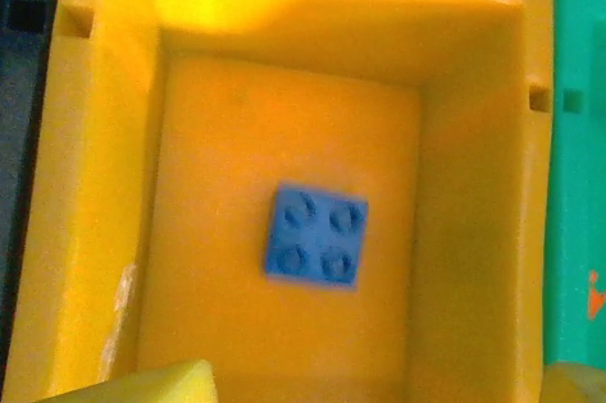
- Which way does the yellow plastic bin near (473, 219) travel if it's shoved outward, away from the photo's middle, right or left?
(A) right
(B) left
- A
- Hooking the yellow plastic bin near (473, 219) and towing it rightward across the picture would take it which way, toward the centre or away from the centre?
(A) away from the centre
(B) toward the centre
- A
